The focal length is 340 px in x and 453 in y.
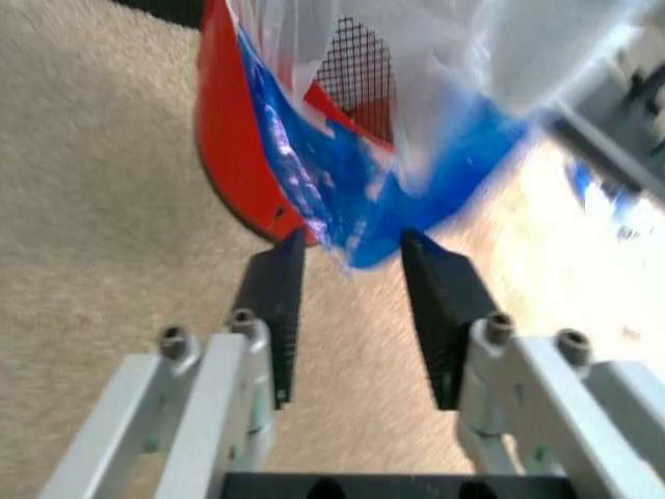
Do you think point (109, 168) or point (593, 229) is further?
point (593, 229)

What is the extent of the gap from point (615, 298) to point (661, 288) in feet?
0.55

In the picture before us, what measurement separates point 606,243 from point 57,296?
110.9 cm

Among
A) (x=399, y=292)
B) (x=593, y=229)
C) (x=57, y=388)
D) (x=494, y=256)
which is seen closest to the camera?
(x=57, y=388)

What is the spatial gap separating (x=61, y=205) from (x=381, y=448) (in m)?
0.40

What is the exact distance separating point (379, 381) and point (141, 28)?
1.561ft

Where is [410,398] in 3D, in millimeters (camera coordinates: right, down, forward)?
(109, 145, 448)

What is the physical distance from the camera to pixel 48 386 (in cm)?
28.4

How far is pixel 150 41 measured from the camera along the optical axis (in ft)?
1.48

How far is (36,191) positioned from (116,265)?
9.3 centimetres

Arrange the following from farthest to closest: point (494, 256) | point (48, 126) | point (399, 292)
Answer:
point (494, 256) → point (399, 292) → point (48, 126)

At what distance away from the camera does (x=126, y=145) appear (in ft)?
1.27

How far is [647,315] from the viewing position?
31.72 inches

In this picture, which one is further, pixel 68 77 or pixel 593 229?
pixel 593 229

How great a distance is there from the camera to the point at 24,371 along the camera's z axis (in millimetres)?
281

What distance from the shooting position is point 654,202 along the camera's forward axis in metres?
0.98

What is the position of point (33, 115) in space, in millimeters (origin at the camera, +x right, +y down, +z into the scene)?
(-315, -110, 358)

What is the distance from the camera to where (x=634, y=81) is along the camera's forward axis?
1.19 meters

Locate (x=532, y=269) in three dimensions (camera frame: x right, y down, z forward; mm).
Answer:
(420, 26, 692)

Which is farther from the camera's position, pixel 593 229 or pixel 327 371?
pixel 593 229

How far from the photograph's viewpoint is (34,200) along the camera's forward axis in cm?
33.0

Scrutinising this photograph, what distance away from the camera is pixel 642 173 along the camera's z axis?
999mm

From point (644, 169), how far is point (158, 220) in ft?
4.33
